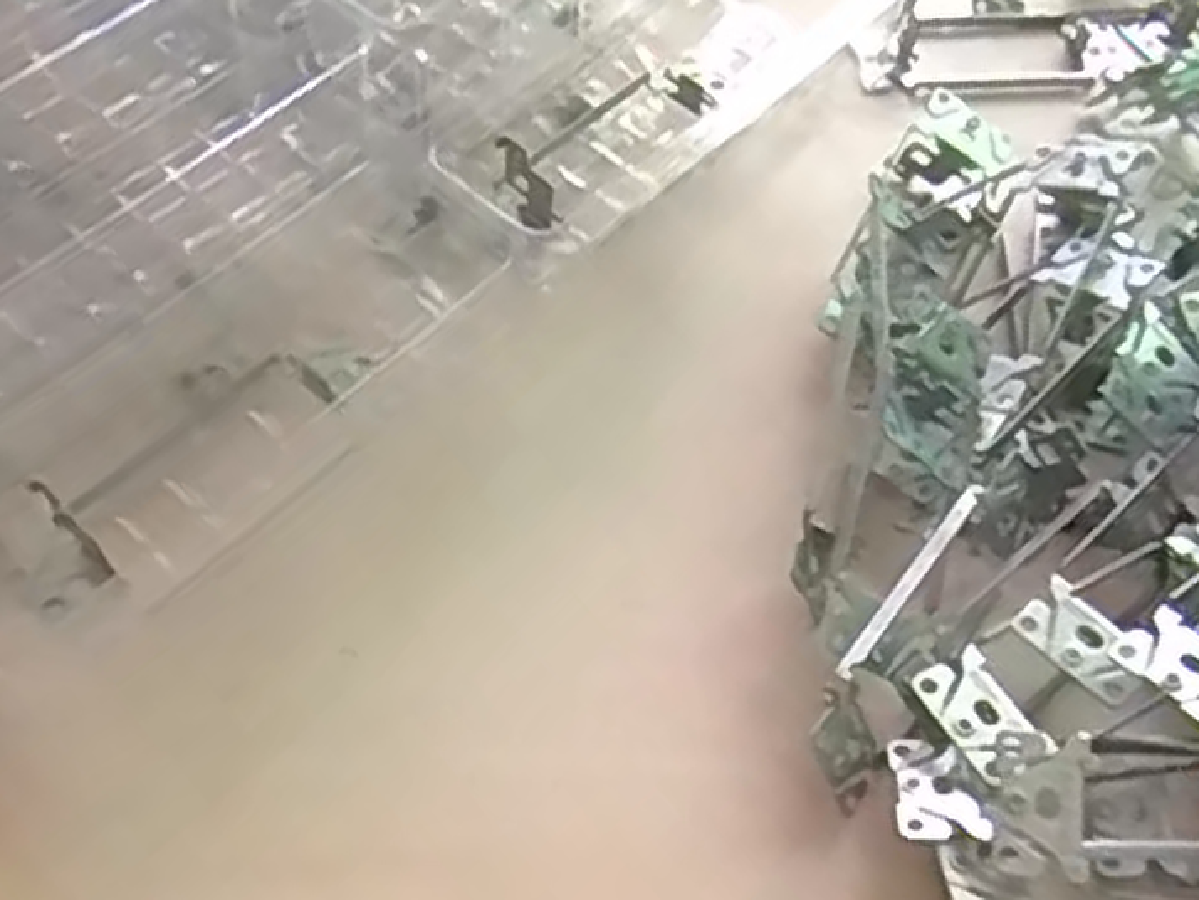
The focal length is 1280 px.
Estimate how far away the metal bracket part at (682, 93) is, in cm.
38.2
